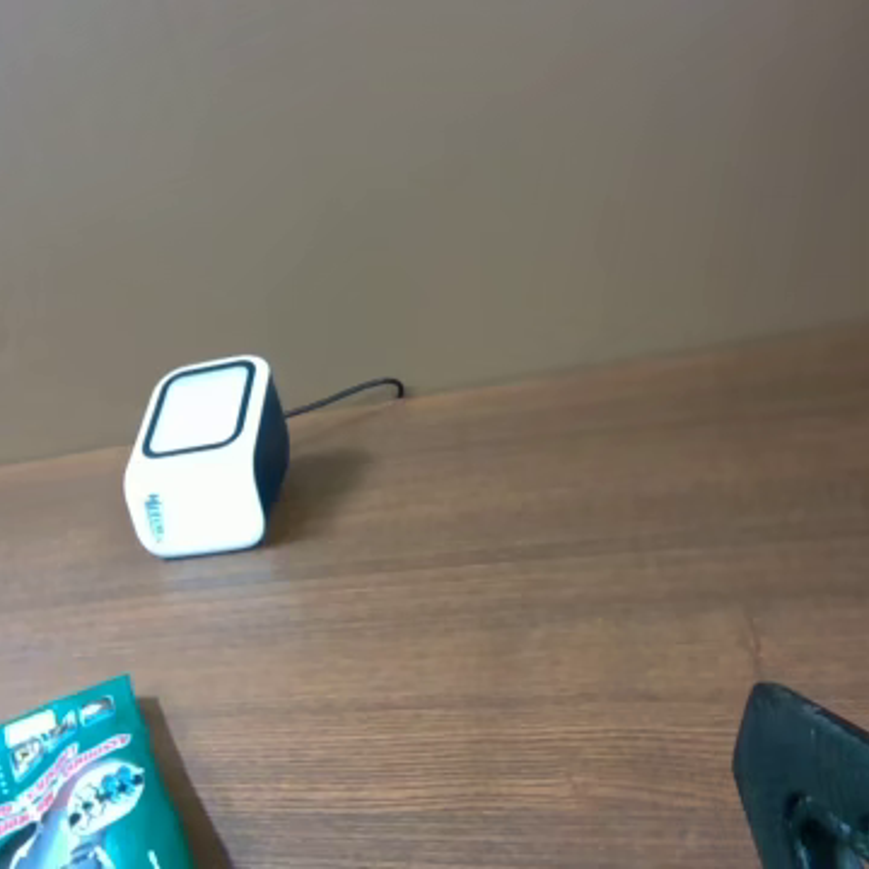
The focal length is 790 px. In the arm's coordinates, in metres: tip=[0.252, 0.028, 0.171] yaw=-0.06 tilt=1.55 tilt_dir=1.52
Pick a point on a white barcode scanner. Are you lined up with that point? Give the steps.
White barcode scanner: pixel (208, 450)
Going straight down, the gripper lands: below the picture
Offset right in the picture ≈ -0.131 m
Offset up in the picture ≈ 0.364 m
Picture right, in the arm's axes = (cos(yaw), sin(yaw)) = (cos(-0.06), sin(-0.06)) = (0.998, -0.060)
Picture up, in the arm's axes = (-sin(yaw), cos(yaw)) = (0.060, 0.998)
Move = offset right × picture right + offset up × picture up = -0.131 × (0.998, -0.060) + 0.364 × (0.060, 0.998) = (-0.109, 0.371) m
Target = tip + move = (0.252, 0.028) + (-0.109, 0.371) = (0.143, 0.399) m
Length of the move = √((-0.109)² + 0.371²) = 0.387 m
Lined up (within 0.02 m)? 0.387 ≥ 0.02, so no
